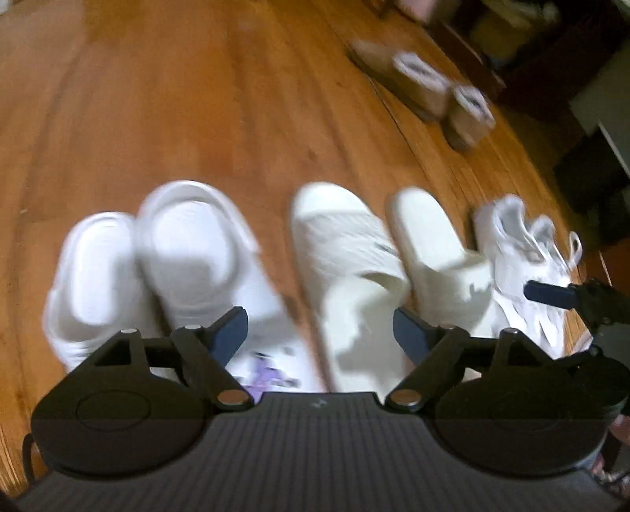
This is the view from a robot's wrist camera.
> In this picture, how far from the camera is pixel 112,355? No need to be exact.
That's 7 centimeters.
> Estimate the distance from the camera to pixel 369,459. No need to be exact.
Depth: 4 centimeters.
> Of the two, pixel 323,112 and pixel 199,194, which is closest to the camera?
Pretty sure it's pixel 199,194.
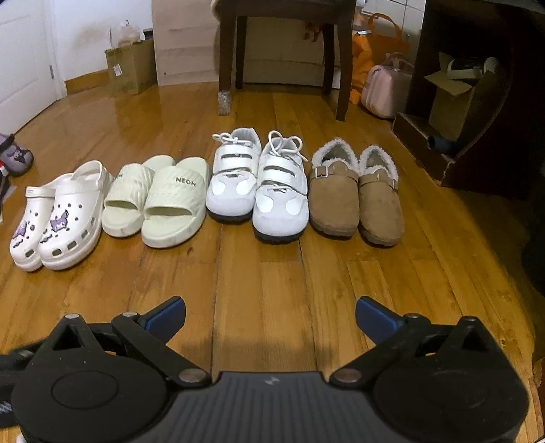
> In this picture, how far from the camera is pixel 436,254? No need to be exact.
That's 46 centimeters.
> Estimate the distance from the camera to pixel 313,278. No need to be exact.
Depth: 41 centimeters.
> Of the two, pixel 245,179 and pixel 360,29, which is closest to the camera?
Pretty sure it's pixel 245,179.
